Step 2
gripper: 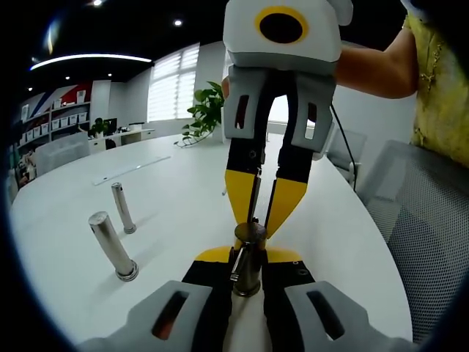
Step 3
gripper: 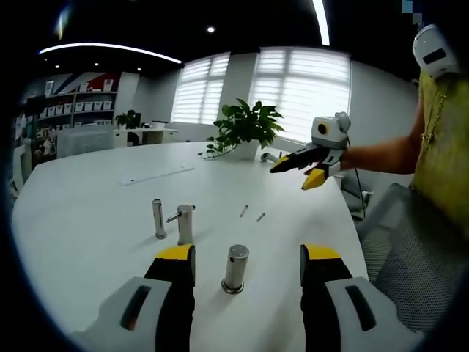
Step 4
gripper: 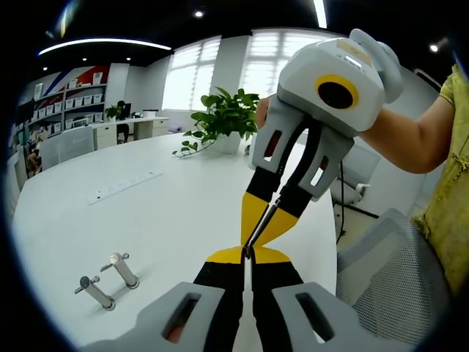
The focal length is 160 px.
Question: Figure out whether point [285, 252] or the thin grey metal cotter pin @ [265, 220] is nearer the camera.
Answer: thin grey metal cotter pin @ [265, 220]

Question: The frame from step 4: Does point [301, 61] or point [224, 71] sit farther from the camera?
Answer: point [224, 71]

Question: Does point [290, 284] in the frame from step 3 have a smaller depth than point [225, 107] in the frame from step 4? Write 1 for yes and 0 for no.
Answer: 1

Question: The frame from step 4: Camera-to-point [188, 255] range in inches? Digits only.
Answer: 9.1

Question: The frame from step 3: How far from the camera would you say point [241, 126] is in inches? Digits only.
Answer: 32.0

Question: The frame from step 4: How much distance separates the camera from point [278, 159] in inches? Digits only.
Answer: 4.7

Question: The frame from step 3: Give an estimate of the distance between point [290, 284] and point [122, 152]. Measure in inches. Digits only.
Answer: 36.2

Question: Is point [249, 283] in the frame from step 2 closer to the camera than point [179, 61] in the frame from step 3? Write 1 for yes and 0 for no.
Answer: 1

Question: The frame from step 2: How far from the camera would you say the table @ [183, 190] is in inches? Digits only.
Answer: 10.6

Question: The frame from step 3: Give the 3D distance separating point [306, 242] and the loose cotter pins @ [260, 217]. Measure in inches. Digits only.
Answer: 4.3

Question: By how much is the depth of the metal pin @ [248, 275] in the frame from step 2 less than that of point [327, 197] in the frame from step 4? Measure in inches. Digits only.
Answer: 17.2

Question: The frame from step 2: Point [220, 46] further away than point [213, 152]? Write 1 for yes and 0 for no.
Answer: 1

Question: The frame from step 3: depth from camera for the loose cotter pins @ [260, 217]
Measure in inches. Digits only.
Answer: 12.6

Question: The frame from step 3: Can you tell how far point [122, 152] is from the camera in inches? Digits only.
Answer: 25.4

